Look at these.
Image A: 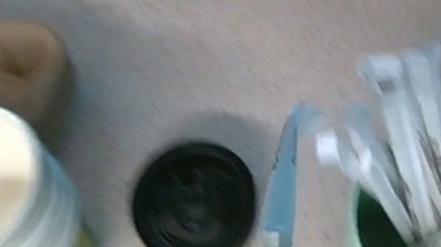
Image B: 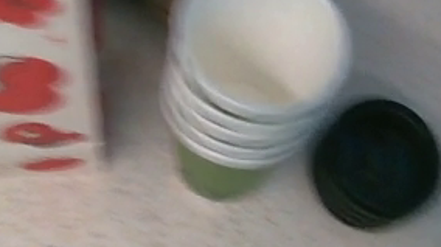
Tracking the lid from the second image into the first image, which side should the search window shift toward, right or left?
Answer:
Left
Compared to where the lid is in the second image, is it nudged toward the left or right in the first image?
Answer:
Left
